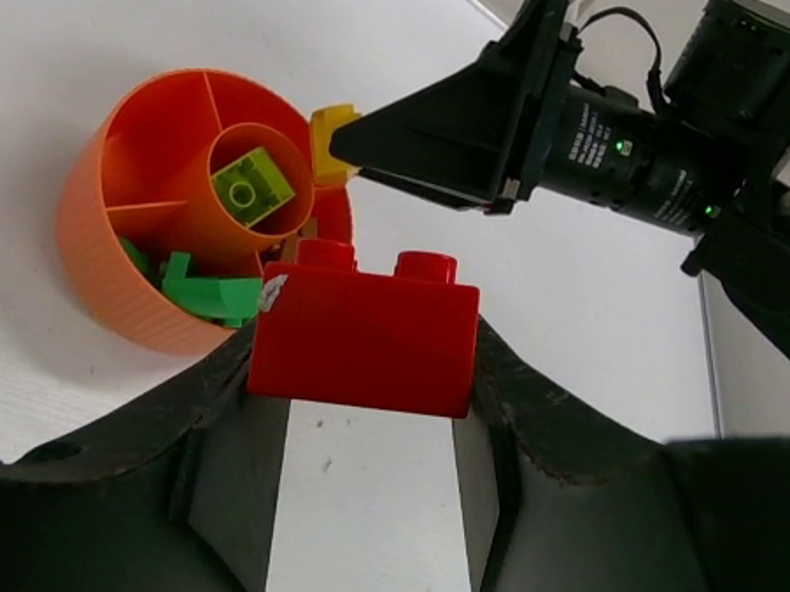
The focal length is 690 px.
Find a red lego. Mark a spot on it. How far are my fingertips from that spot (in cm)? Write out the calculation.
Where the fingertips would meet: at (366, 321), depth ≈ 14.9 cm
Red lego: at (347, 337), depth ≈ 10.4 cm
Forward = object depth − fingertip depth = 10.4 − 14.9 = -4.5 cm
Right of the fingertips ≈ -0.1 cm
Down from the fingertips ≈ -0.2 cm
Distance = √(forward² + right² + down²) = √((-4.5)² + (-0.1)² + (-0.2)²) = 4.5 cm
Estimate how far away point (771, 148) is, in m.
0.292
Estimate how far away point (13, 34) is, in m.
0.403
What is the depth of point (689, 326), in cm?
85.9
